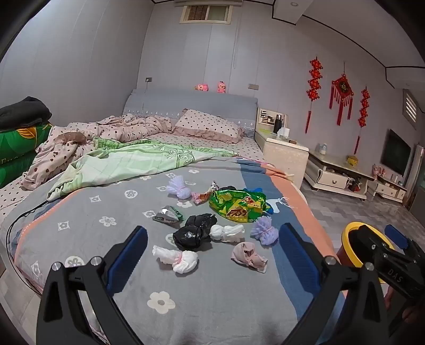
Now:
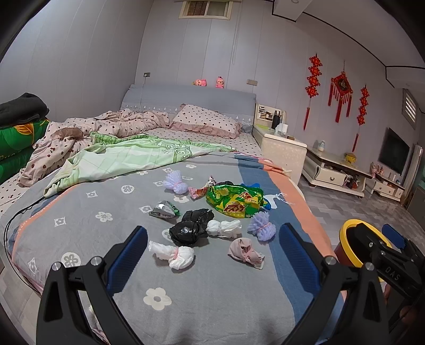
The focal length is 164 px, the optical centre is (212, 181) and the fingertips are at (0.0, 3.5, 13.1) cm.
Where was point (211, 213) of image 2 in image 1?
[214, 217]
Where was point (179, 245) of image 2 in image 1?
[182, 250]
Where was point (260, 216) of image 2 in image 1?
[263, 220]
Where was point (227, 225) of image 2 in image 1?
[230, 230]
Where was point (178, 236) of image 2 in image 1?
[182, 241]
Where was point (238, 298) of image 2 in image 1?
[242, 301]
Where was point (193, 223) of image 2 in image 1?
[196, 227]
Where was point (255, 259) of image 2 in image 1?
[258, 263]
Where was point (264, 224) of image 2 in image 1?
[266, 229]
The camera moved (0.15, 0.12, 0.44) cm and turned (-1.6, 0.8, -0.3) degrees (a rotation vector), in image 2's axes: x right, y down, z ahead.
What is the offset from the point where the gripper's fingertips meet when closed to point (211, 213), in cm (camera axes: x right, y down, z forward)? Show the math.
In image 1: (214, 217)
Lens distortion: small
Without the rotation = (214, 217) rotated by (1.6, -0.8, 0.3) degrees = (212, 212)
Disparity in x = 212 - 211 = 1 px, too small to triangulate
Depth by eye ≈ 39.6 cm
Right of the camera ≈ -0.4 cm
Down from the camera ≈ 7.9 cm
From the fingertips = (right, down, depth) - fingertips = (-0.4, 7.9, 39.6) - (0.0, 3.5, 13.1) = (-0.4, 4.4, 26.5) cm
Between the fingers? no
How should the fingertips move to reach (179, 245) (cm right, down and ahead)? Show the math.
In image 1: (182, 250)
Lens distortion: small
Without the rotation = (182, 250) rotated by (1.6, -0.8, 0.3) degrees = (180, 245)
Disparity in x = 180 - 179 = 1 px, too small to triangulate
Depth by eye ≈ 31.8 cm
Right of the camera ≈ -6.9 cm
Down from the camera ≈ 13.5 cm
From the fingertips = (right, down, depth) - fingertips = (-6.9, 13.5, 31.8) - (0.0, 3.5, 13.1) = (-6.9, 10.0, 18.7) cm
Between the fingers? no
